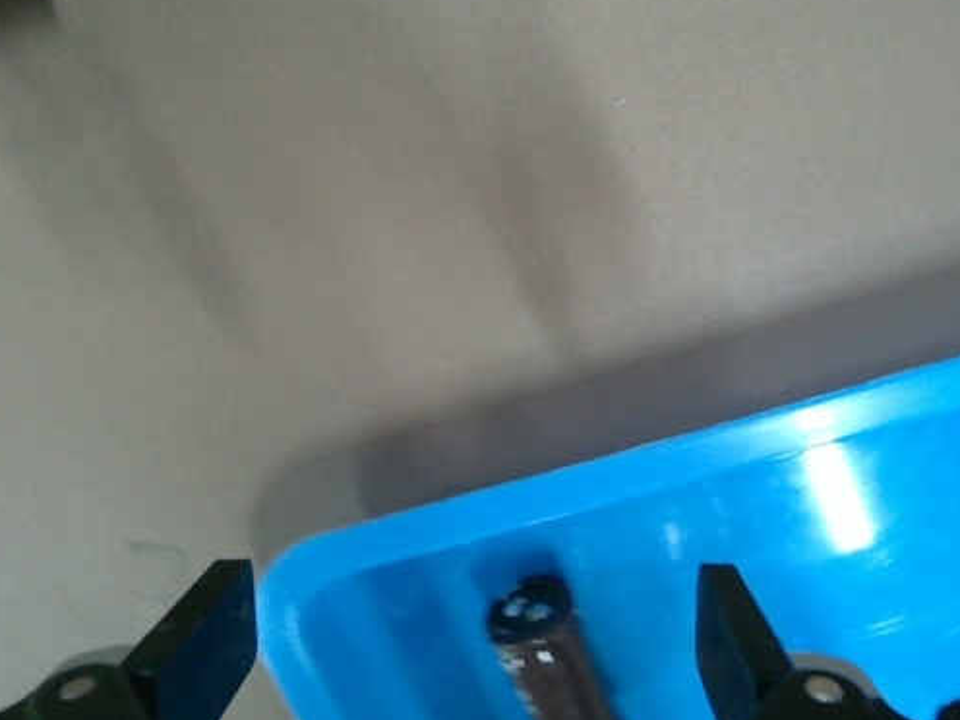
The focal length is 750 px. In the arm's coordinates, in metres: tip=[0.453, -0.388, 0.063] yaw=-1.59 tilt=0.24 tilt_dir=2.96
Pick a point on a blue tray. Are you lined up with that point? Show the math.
Blue tray: pixel (928, 523)
Spot straight below the gripper: (490, 500)
Offset right in the picture: about 0.134 m
Offset up in the picture: about -0.026 m
Picture right, in the arm's axes = (cos(yaw), sin(yaw)) = (cos(-1.59), sin(-1.59)) = (-0.019, -1.000)
Picture up, in the arm's axes = (-sin(yaw), cos(yaw)) = (1.000, -0.019)
Move = offset right * picture right + offset up * picture up = 0.134 * (-0.019, -1.000) + (-0.026) * (1.000, -0.019) = (-0.029, -0.134) m
New position = tip + move = (0.453, -0.388) + (-0.029, -0.134) = (0.424, -0.522) m
Distance to move = sqrt((-0.029)^2 + (-0.134)^2) = 0.137 m
Lined up (within 0.02 m)? 0.137 >= 0.02, so no
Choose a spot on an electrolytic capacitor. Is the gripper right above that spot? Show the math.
Electrolytic capacitor: pixel (531, 622)
Spot straight below the gripper: (490, 500)
Offset right in the picture: about 0.009 m
Offset up in the picture: about -0.049 m
Picture right, in the arm's axes = (cos(yaw), sin(yaw)) = (cos(-1.59), sin(-1.59)) = (-0.019, -1.000)
Picture up, in the arm's axes = (-sin(yaw), cos(yaw)) = (1.000, -0.019)
Move = offset right * picture right + offset up * picture up = 0.009 * (-0.019, -1.000) + (-0.049) * (1.000, -0.019) = (-0.049, -0.008) m
New position = tip + move = (0.453, -0.388) + (-0.049, -0.008) = (0.404, -0.396) m
Distance to move = sqrt((-0.049)^2 + (-0.008)^2) = 0.050 m
Lined up (within 0.02 m)? 0.050 >= 0.02, so no
